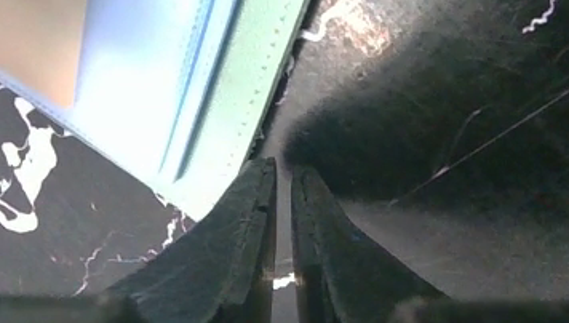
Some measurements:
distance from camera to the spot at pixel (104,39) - 14.9 centimetres
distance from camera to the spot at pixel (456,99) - 12.7 centimetres
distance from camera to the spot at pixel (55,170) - 19.6 centimetres
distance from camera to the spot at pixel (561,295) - 13.6 centimetres
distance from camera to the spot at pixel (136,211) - 18.7 centimetres
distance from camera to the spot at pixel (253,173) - 13.5 centimetres
